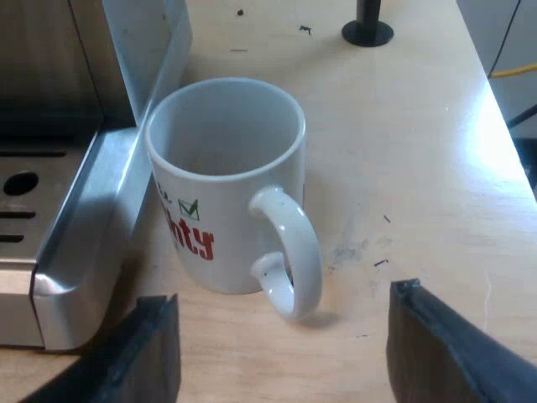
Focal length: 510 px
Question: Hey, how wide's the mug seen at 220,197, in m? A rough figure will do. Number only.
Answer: 0.08

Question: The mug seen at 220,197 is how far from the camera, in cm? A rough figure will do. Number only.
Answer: 24

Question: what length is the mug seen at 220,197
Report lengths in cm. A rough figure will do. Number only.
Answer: 12

